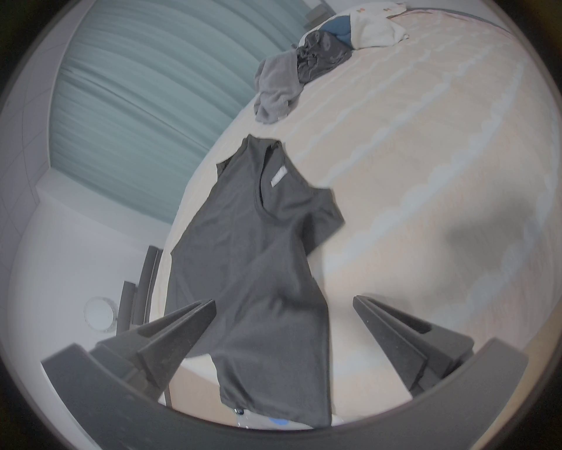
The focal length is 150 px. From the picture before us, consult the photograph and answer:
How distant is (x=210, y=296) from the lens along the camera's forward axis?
0.739 ft

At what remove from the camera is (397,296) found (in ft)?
0.250

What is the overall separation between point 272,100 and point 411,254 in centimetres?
37.3

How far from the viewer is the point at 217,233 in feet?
0.954

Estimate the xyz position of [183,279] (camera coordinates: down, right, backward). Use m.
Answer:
(0.147, -0.264, -0.356)

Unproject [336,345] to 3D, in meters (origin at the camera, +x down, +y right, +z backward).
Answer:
(0.088, 0.041, -0.088)

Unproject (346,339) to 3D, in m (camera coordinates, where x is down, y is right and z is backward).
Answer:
(0.081, 0.047, -0.086)

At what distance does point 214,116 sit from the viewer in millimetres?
1206

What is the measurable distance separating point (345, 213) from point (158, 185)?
7.765 ft

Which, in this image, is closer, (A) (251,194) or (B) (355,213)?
(B) (355,213)

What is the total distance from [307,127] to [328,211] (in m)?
0.176

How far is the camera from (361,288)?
9.5 cm

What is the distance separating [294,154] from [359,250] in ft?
0.562

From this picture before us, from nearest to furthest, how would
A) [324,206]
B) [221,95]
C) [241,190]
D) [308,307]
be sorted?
[308,307]
[324,206]
[241,190]
[221,95]

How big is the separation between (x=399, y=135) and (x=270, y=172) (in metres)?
0.179

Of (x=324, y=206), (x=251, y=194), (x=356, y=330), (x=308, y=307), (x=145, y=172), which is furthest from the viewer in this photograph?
(x=145, y=172)

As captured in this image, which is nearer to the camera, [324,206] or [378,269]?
[378,269]

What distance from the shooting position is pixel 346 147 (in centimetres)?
15.2

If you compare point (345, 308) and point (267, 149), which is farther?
point (267, 149)

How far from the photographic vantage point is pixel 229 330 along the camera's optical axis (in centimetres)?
16.4

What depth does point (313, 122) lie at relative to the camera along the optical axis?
0.716ft

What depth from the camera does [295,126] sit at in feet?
0.830

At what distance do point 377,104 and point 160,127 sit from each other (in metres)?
1.887
